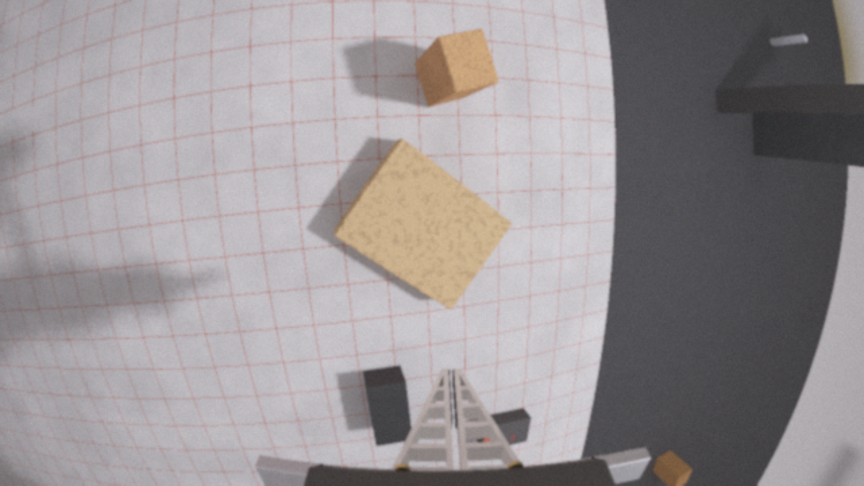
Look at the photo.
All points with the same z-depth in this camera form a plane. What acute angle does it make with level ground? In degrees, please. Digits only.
19

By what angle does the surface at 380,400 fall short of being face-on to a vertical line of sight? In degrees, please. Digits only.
0

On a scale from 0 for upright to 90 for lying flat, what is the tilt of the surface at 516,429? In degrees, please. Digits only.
90

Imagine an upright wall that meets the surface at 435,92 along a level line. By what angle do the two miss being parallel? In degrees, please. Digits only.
0

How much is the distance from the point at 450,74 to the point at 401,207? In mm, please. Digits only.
104

